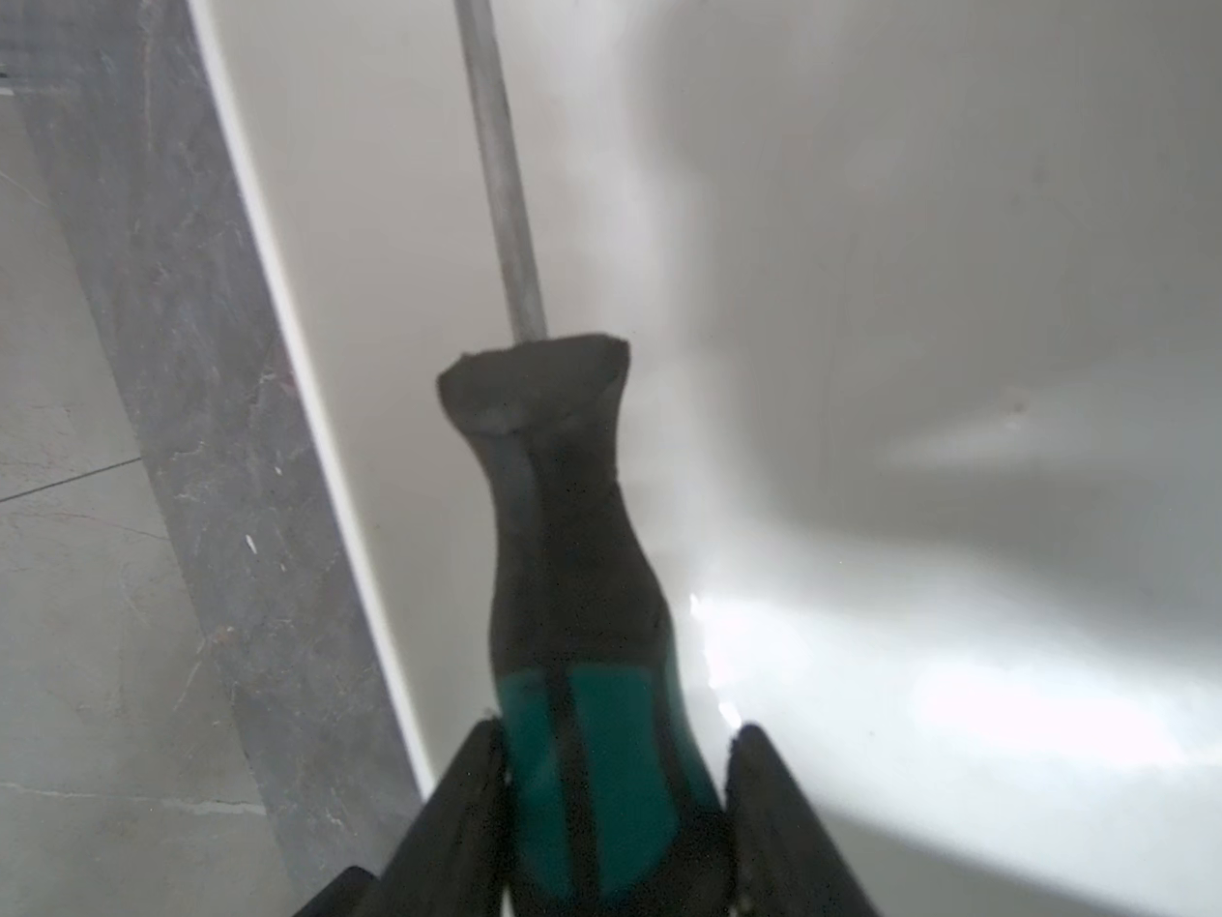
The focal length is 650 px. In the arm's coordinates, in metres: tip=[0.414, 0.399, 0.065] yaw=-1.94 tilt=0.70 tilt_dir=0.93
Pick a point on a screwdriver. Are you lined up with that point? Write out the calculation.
Screwdriver: pixel (623, 869)
Spot straight below the gripper: (790, 595)
Error right in the picture ≈ 0.013 m, after correcting for the viewing angle (in raw pixels, the point is left of the landing spot)
Error up in the picture ≈ 0.007 m, after correcting for the viewing angle (in raw pixels, the point is below the landing spot)
Picture right, in the arm's axes = (cos(yaw), sin(yaw)) = (cos(-1.94), sin(-1.94)) = (-0.361, -0.933)
Picture up, in the arm's axes = (-sin(yaw), cos(yaw)) = (0.933, -0.361)
Move = error right · picture right + error up · picture up = 0.013 · (-0.361, -0.933) + 0.007 · (0.933, -0.361) = (0.002, -0.015) m
Target = tip + move = (0.414, 0.399) + (0.002, -0.015) = (0.416, 0.384) m
Length of the move = √(0.002² + (-0.015)²) = 0.015 m
Lined up (within 0.02 m)? 0.015 < 0.02, so yes
